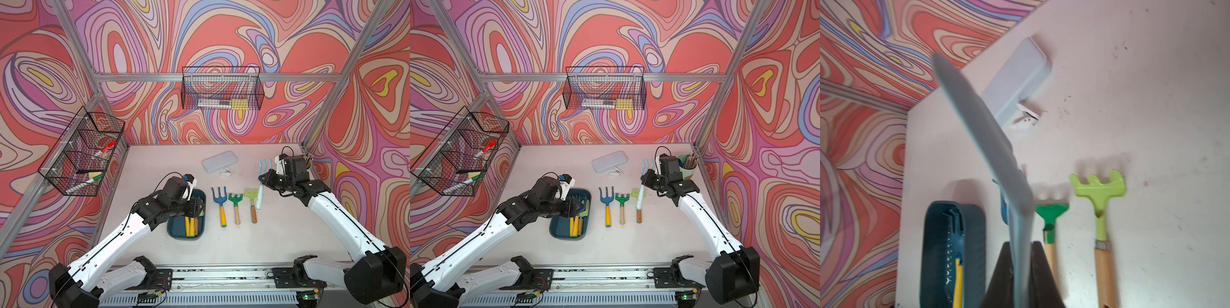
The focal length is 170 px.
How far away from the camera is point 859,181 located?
627 millimetres

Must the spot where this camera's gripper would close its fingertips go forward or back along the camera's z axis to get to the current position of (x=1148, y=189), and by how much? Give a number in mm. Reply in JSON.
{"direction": "forward", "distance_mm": 136}

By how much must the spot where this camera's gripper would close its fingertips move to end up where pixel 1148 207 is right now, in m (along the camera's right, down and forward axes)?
(0.164, 0.016, 0.133)

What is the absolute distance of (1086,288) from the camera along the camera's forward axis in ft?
0.85

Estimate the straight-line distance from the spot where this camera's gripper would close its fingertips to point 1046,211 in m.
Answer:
0.22

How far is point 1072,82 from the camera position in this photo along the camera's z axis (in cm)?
32.3

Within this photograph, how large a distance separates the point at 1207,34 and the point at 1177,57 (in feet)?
0.12

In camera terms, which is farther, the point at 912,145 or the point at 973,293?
the point at 912,145

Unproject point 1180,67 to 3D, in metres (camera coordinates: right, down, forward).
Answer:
(0.210, -0.109, 0.232)

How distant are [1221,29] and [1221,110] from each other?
9.8 centimetres

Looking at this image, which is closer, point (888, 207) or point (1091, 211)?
point (1091, 211)

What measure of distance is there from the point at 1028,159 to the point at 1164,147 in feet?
0.72

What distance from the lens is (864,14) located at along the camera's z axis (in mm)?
422

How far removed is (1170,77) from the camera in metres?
0.24

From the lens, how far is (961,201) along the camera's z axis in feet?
1.51

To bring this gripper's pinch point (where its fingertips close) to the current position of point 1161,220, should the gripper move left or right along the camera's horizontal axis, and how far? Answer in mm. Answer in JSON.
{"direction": "right", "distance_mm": 173}

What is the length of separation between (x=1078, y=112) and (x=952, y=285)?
483mm

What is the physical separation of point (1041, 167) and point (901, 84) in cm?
64.4

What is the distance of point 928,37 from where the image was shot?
0.48 metres

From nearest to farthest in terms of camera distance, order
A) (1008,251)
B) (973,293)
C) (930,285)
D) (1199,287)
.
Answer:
1. (1008,251)
2. (1199,287)
3. (973,293)
4. (930,285)

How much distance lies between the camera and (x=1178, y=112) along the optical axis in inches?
8.90

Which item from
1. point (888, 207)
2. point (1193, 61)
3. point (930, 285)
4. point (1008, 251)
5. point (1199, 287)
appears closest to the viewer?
point (1008, 251)

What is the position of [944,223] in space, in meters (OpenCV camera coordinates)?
(-0.219, 0.176, 0.468)

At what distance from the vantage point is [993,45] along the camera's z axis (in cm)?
48.1

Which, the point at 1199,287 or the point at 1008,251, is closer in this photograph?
the point at 1008,251

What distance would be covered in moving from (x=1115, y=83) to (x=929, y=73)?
597mm

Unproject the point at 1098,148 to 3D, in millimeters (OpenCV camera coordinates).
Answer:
(118, -9, 279)
